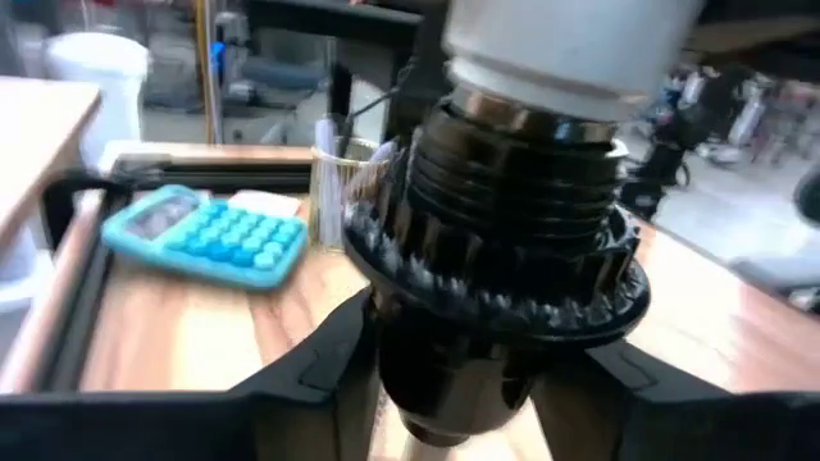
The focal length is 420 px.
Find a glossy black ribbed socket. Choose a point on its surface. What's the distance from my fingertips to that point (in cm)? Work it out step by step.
Where the fingertips would meet: pixel (452, 306), depth ≈ 11.0 cm
Glossy black ribbed socket: pixel (491, 236), depth ≈ 6.9 cm
Ahead = object depth - fingertip depth = 6.9 - 11.0 = -4.1 cm
Right of the fingertips ≈ 0.3 cm
Down from the fingertips ≈ -1.9 cm
Straight-line distance = √(ahead² + right² + down²) = √((-4.1)² + 0.3² + (-1.9)²) = 4.5 cm
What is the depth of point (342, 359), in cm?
6.8
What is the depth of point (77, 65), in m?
1.805
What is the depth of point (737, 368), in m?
0.388
